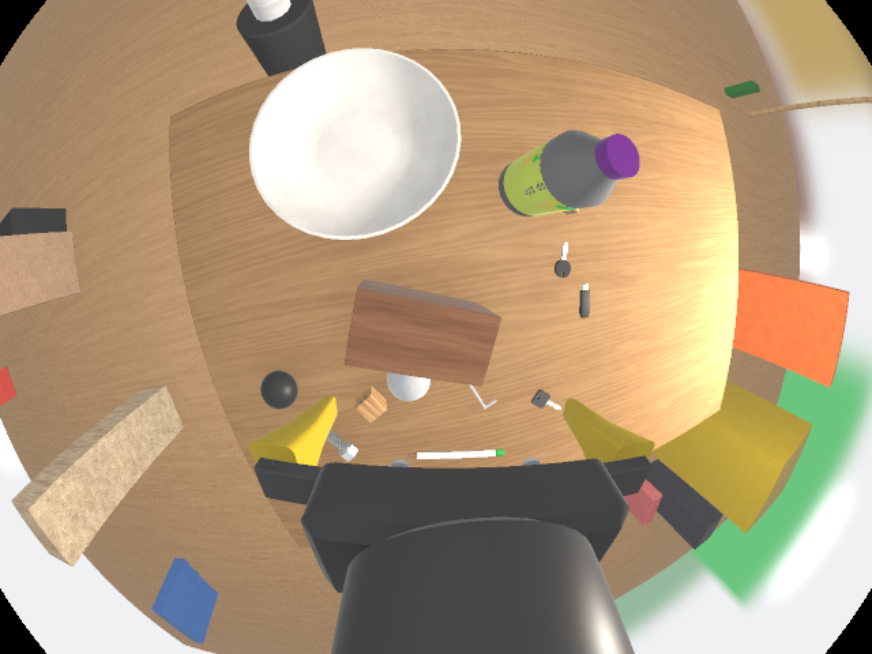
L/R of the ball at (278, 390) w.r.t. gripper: left
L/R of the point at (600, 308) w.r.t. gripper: right
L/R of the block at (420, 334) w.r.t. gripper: left
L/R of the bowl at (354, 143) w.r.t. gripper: left
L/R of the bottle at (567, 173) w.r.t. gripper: right
